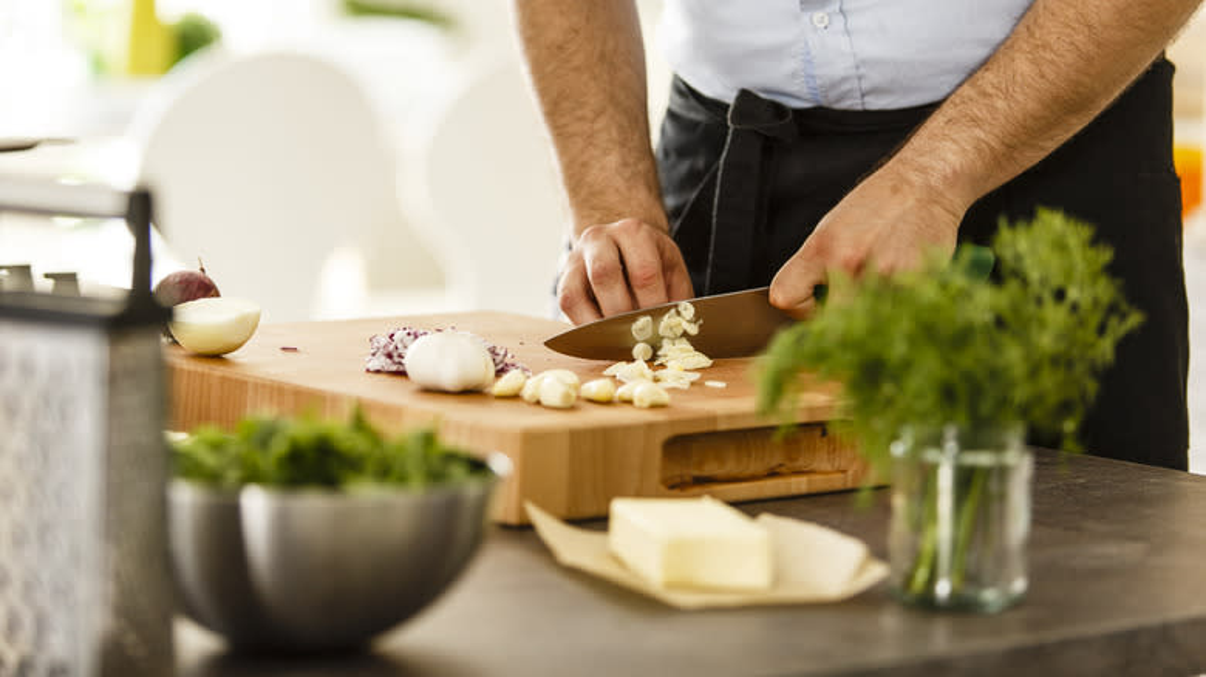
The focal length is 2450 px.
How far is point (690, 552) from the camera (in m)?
1.30
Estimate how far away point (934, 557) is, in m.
1.27
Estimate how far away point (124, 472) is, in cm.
111.4
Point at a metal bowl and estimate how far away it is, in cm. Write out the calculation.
Location: (320, 557)
Opposite edges: (175, 575), (481, 538)
Size in the image = sqrt((481 - 175)^2 + (575 - 538)^2) = 308 px
Physical size ≈ 14.5 cm
Depth = focal length * physical size / size in the image = 2450 * 14.5 / 308 = 115.3 cm
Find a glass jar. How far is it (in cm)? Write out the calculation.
Location: (960, 517)
Opposite edges: (954, 608), (965, 428)
Size in the image = sqrt((965 - 954)^2 + (608 - 428)^2) = 180 px
Physical size ≈ 9.2 cm
Depth = focal length * physical size / size in the image = 2450 * 9.2 / 180 = 125.2 cm
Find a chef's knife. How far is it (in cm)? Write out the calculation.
Location: (718, 322)
Opposite edges: (548, 347), (993, 263)
Size in the image = sqrt((993 - 548)^2 + (347 - 263)^2) = 453 px
Physical size ≈ 34.4 cm
Depth = focal length * physical size / size in the image = 2450 * 34.4 / 453 = 186.0 cm
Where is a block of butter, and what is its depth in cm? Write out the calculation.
Location: (690, 543)
Opposite edges: (609, 524), (772, 561)
Size in the image = sqrt((772 - 609)^2 + (561 - 524)^2) = 167 px
Physical size ≈ 8.8 cm
Depth = focal length * physical size / size in the image = 2450 * 8.8 / 167 = 129.1 cm
